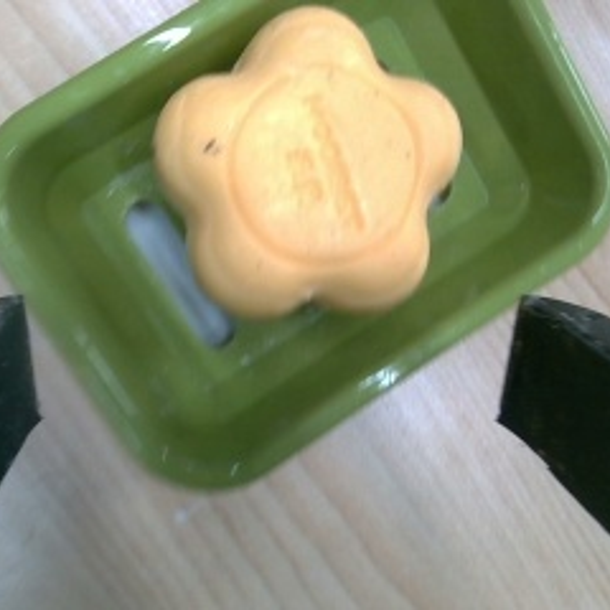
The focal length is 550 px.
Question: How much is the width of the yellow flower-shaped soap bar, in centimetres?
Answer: I'd estimate 5.6 cm.

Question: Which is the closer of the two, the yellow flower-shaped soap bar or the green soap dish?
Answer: The nearer one is the yellow flower-shaped soap bar.

